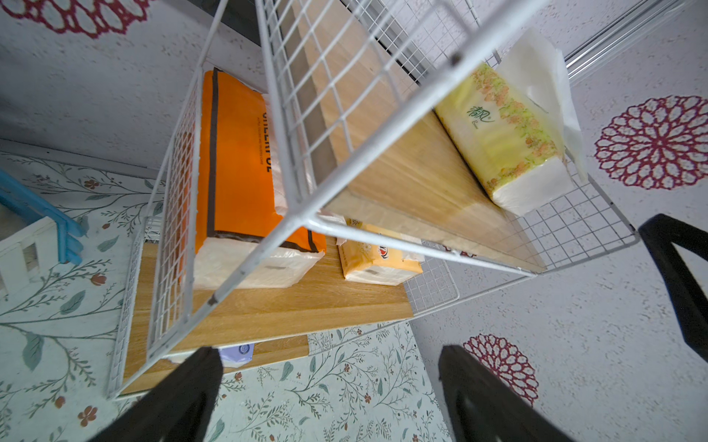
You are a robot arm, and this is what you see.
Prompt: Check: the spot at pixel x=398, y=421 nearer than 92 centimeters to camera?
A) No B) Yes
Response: B

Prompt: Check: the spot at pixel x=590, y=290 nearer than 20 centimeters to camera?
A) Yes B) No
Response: B

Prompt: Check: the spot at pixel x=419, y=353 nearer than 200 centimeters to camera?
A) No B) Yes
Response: B

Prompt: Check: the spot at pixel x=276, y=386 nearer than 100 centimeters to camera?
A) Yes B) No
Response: A

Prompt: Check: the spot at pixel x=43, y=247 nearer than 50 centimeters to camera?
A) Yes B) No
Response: A

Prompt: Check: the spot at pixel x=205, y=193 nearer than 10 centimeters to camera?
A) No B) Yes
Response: A

